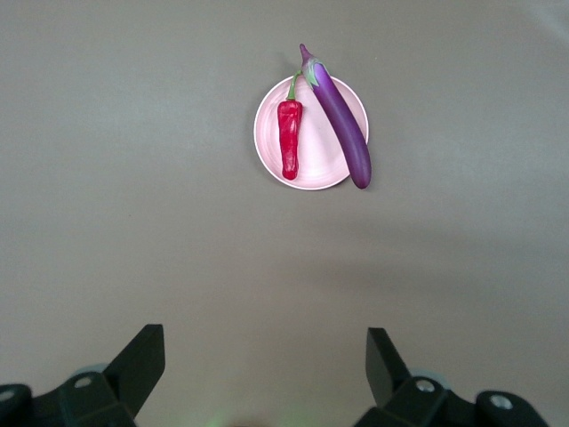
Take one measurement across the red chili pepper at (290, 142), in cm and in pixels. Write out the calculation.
True size ≈ 16.6 cm
Endpoints: (290, 84), (290, 180)
Apparent size = 180 - 84 = 96 px
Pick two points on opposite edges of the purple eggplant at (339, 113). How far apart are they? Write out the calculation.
True size ≈ 3.8 cm
Endpoints: (328, 118), (350, 109)
Apparent size = √((350 - 328)² + (118 - 109)²) = 24 px
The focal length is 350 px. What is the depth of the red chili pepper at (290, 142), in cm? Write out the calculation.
Distance = focal length · true size / apparent size = 350 · 16.6 / 96 = 60.5 cm
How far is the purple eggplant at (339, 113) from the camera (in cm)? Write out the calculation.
Distance = focal length · true size / apparent size = 350 · 3.8 / 24 = 55.4 cm
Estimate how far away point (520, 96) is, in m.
0.615
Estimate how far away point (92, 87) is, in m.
0.604
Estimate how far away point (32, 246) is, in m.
0.641
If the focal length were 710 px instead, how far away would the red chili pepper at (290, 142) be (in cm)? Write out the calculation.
Distance = focal length · true size / apparent size = 710 · 16.6 / 96 = 122.8 cm
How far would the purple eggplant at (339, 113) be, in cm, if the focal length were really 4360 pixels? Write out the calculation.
Distance = focal length · true size / apparent size = 4360 · 3.8 / 24 = 690.3 cm
